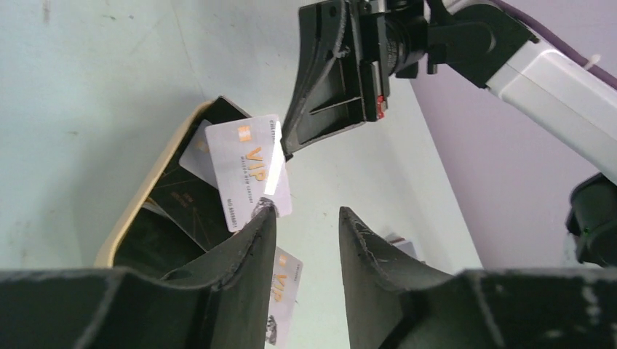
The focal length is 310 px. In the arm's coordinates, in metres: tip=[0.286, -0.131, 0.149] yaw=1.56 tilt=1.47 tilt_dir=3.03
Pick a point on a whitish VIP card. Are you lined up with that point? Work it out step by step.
Whitish VIP card: at (247, 155)
Where the gripper would land if lowered vertically: (177, 270)
Offset right in the picture ≈ 0.003 m
Offset up in the picture ≈ 0.068 m
Picture right, in the arm's axes = (cos(yaw), sin(yaw)) = (cos(1.56), sin(1.56)) = (0.011, 1.000)
Picture up, in the arm's axes = (-sin(yaw), cos(yaw)) = (-1.000, 0.011)
Move = offset right × picture right + offset up × picture up = 0.003 × (0.011, 1.000) + 0.068 × (-1.000, 0.011) = (-0.068, 0.004) m
Target = tip + move = (0.286, -0.131) + (-0.068, 0.004) = (0.218, -0.127) m
Length of the move = √((-0.068)² + 0.004²) = 0.068 m
Lined up (within 0.02 m)? 0.068 ≥ 0.02, so no
